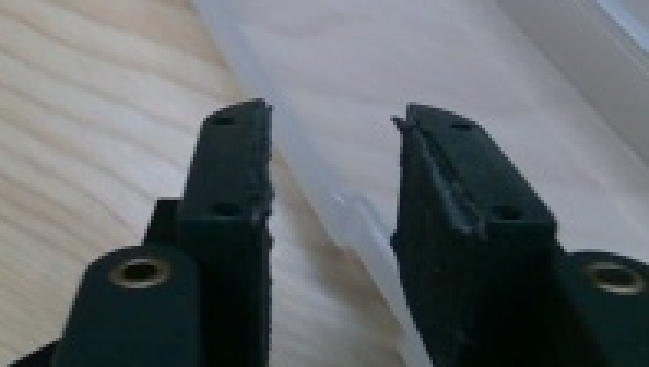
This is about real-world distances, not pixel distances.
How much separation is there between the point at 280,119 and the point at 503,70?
0.179ft

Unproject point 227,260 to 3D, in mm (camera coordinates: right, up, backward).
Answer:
(-10, -8, -76)

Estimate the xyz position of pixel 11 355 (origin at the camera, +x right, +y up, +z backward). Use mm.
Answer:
(-57, -31, -127)

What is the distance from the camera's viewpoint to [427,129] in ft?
0.305

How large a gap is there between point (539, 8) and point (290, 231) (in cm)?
8.2

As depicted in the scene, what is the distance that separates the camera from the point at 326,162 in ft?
0.484

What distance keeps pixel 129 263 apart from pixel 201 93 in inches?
3.62

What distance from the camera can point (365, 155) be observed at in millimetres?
152

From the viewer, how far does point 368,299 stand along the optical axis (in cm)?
13.7

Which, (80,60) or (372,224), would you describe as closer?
(372,224)

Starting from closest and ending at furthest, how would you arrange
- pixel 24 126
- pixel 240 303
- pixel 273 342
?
pixel 240 303, pixel 273 342, pixel 24 126

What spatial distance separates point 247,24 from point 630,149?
0.091 m

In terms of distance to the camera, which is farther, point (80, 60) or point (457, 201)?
point (80, 60)

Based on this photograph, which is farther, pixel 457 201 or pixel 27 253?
pixel 27 253

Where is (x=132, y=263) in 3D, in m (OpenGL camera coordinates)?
(-0.020, -0.008, -0.072)

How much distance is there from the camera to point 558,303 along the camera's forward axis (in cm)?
7.2

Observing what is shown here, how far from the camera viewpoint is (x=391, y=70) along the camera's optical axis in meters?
0.166

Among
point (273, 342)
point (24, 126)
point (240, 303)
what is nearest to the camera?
point (240, 303)

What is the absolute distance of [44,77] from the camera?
15.9 cm

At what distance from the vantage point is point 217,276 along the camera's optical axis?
0.076 metres

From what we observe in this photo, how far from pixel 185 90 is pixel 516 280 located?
4.03 inches

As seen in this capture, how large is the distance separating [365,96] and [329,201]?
3.1 centimetres

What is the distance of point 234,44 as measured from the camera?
0.158 meters
